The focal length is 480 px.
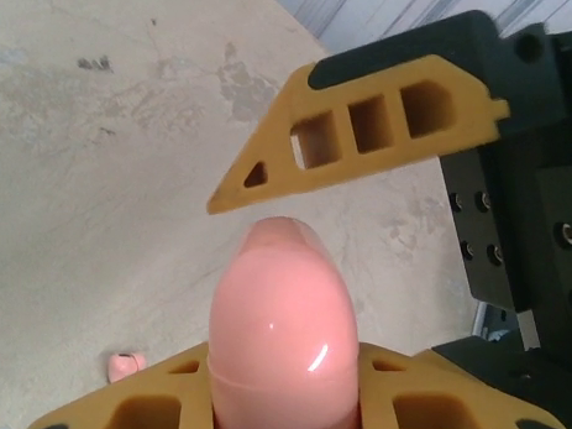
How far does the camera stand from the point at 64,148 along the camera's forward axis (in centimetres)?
35.3

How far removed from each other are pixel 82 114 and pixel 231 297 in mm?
360

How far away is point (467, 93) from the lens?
95 mm

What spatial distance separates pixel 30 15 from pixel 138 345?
11.68 inches

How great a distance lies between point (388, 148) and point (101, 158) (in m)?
0.314

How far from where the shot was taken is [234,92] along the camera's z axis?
49.2 centimetres

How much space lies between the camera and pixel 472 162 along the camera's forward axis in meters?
0.139

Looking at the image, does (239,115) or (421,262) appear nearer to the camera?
(239,115)

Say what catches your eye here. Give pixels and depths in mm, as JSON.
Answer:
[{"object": "pink charging case", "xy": [282, 305], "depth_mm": 63}]

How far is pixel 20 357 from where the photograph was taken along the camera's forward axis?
271 mm

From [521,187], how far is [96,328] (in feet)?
0.860

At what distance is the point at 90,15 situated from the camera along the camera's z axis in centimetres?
43.9

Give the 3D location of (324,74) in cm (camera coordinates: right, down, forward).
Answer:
(0.8, -2.9, 9.9)

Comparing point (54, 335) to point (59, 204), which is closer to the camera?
point (54, 335)

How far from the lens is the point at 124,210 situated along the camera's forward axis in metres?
0.354

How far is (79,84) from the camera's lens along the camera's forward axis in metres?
0.390

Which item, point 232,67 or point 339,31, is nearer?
point 232,67

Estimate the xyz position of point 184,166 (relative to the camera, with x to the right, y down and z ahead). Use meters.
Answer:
(-0.086, -0.041, 0.406)
